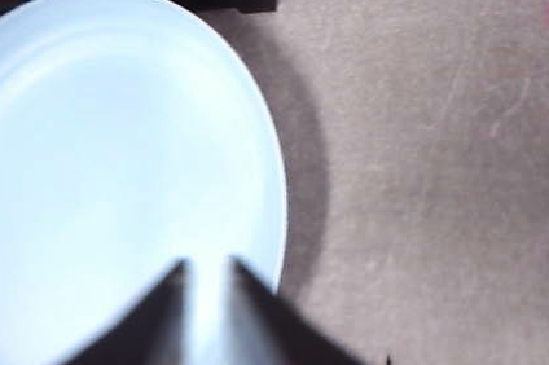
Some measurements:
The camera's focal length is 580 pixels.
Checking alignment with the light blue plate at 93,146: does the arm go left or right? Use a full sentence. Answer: To bring the tool in line with the light blue plate at 93,146, nudge it left.
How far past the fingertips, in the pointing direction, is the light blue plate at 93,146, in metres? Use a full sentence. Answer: Along the gripper's pointing direction, the light blue plate at 93,146 lies ahead of the fingertips by 0.140 metres.
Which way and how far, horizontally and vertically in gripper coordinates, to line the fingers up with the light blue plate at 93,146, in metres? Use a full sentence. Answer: The gripper should go 0.054 metres to the left and 0.021 metres down.
